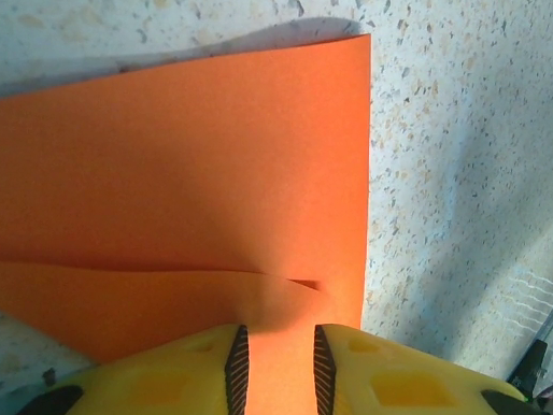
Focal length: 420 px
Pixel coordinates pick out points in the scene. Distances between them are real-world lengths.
The distance of the point at (153,60) from the point at (239,196) is about 29 mm.
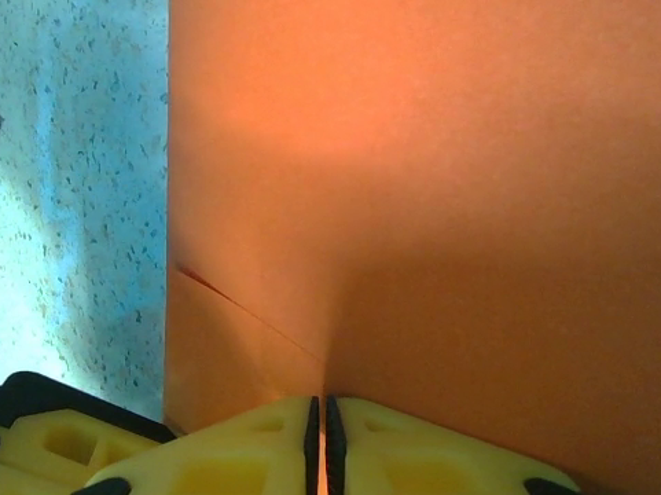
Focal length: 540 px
The distance of the point at (28,391) from the point at (256,437) is about 68 mm.
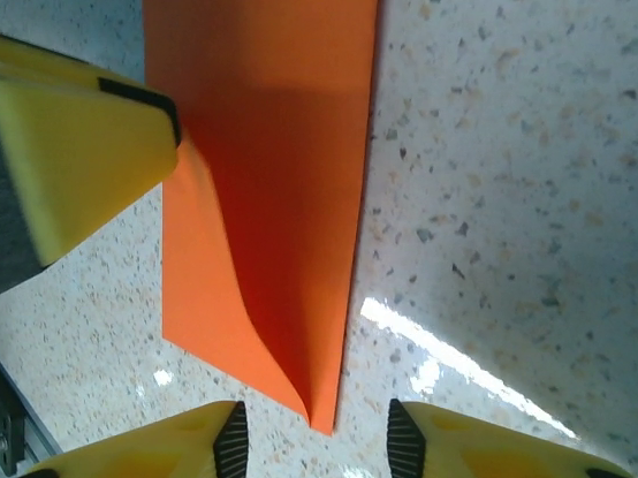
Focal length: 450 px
The distance of the point at (584,253) from the point at (604,116) is about 27 mm.
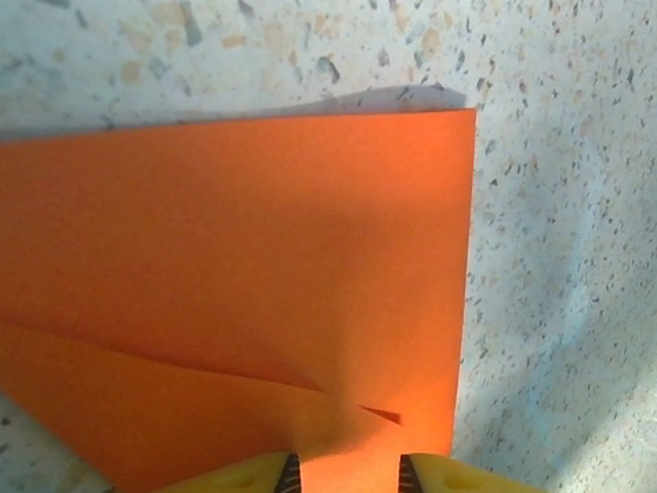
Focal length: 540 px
The distance of the point at (566,97) from the point at (181,388) is about 109 mm.
